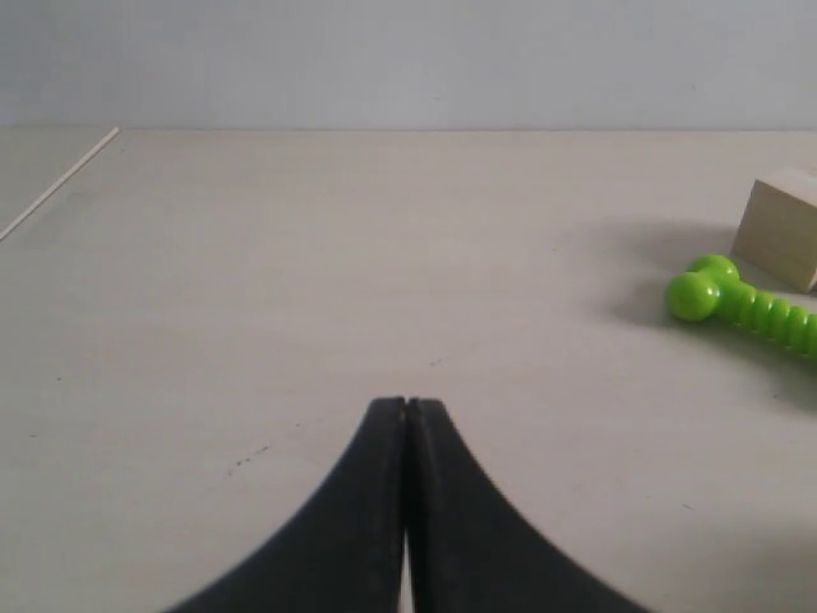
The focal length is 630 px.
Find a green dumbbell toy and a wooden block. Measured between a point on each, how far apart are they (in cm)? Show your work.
Green dumbbell toy: pixel (747, 305), depth ≈ 38.4 cm
Wooden block: pixel (781, 229), depth ≈ 42.6 cm
Gap in the image plane ≈ 6.7 cm
Depth gap = 42.6 − 38.4 = 4.2 cm
Distance = √(gap in the image plane² + depth gap²) = √(6.7² + 4.2²) = 7.9 cm
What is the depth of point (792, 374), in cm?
36.3
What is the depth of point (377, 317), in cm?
41.8
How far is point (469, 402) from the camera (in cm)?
35.4
